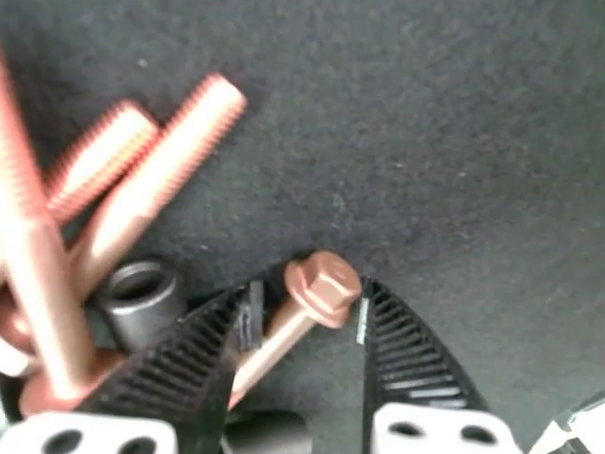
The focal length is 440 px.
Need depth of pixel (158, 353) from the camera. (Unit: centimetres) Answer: 9.3
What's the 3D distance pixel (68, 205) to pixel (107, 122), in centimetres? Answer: 2.1
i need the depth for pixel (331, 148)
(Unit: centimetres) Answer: 11.2
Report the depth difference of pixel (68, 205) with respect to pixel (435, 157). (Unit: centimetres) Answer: -2.1
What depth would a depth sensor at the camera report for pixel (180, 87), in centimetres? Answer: 9.6
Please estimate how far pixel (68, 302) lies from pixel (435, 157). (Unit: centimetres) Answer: 9.8
